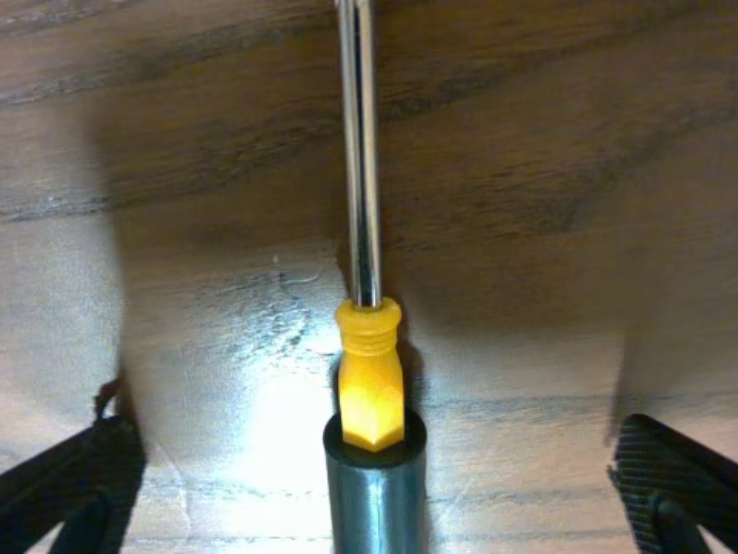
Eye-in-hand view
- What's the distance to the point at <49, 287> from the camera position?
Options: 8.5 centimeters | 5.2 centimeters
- 8.5 centimeters
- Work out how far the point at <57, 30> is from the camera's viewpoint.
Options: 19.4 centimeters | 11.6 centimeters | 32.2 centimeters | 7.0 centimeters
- 7.0 centimeters
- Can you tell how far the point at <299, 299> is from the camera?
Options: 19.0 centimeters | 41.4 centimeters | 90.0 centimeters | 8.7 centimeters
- 8.7 centimeters
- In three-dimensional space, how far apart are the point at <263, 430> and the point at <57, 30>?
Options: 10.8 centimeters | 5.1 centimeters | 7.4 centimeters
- 7.4 centimeters
